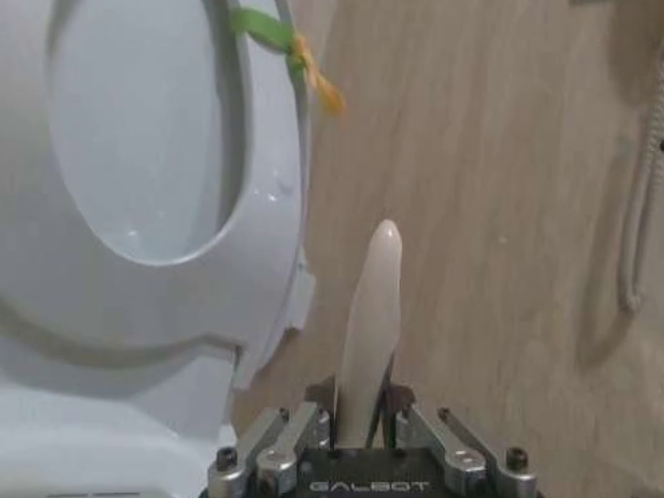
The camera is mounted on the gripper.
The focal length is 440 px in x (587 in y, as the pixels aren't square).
viewer distance to point <16, 94> (centimeters) = 30.4
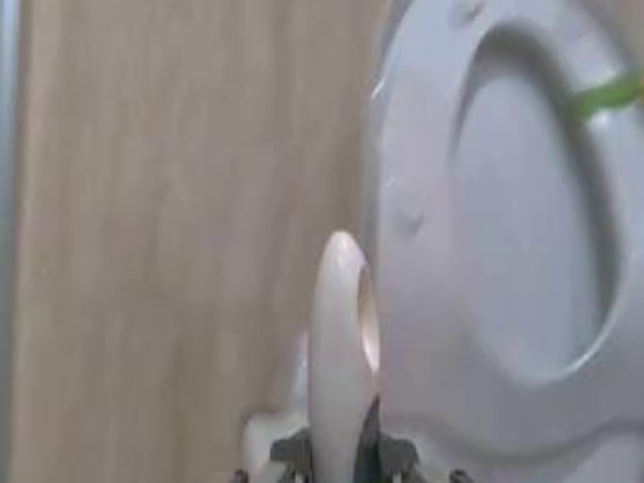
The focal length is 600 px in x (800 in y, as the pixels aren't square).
viewer distance to point <188, 385> (centimeters) = 84.7
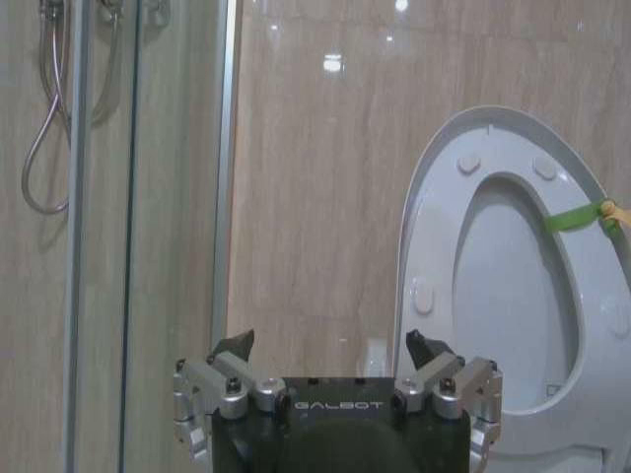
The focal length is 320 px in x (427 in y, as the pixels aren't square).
viewer distance to point <27, 297> (centimeters) = 88.1
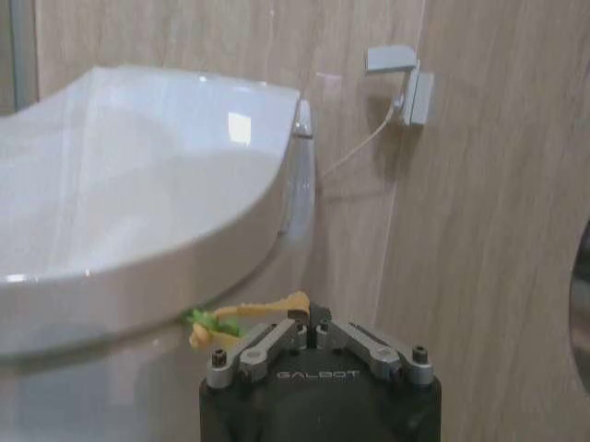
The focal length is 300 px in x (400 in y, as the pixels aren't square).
viewer distance to point <77, 264> (centimeters) = 18.0
